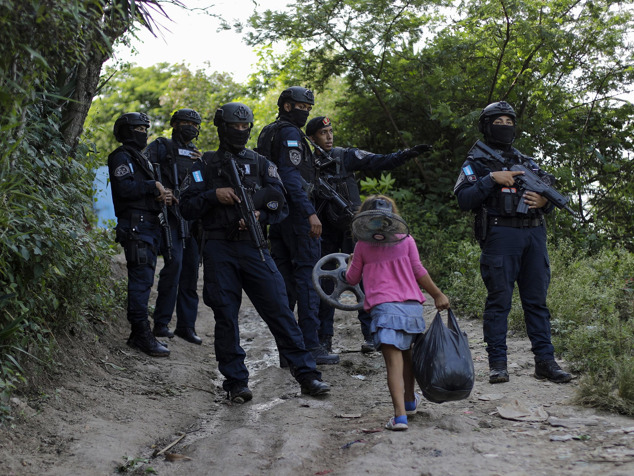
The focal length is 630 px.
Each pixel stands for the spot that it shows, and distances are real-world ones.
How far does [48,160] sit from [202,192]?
109cm

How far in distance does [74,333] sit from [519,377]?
3.66m

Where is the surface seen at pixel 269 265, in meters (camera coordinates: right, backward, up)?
(-0.36, -4.79, -0.21)

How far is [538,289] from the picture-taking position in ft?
15.6

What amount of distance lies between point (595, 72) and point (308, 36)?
4231 mm

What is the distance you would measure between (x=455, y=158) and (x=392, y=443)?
7.30 meters

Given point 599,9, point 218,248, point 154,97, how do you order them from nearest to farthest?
1. point 218,248
2. point 599,9
3. point 154,97

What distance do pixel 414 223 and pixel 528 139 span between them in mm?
2066

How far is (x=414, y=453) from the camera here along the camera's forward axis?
3.26 m

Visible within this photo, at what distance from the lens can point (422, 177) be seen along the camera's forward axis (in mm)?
10558

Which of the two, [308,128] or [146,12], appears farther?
[308,128]

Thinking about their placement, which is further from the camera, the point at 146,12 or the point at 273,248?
the point at 273,248

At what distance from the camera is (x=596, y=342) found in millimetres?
4927

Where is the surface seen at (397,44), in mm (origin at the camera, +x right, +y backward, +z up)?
(1242, -9751, 2990)

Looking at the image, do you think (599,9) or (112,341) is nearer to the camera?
(112,341)

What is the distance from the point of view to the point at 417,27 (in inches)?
373

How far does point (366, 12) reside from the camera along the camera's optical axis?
9.35m

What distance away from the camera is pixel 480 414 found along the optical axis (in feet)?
13.3

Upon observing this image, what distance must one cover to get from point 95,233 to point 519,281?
397 cm

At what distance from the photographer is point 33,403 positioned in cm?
407

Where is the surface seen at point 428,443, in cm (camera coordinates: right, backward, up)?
(60, -338, -110)

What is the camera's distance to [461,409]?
4.20m

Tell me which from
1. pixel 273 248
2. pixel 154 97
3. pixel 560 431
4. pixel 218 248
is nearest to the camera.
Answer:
pixel 560 431
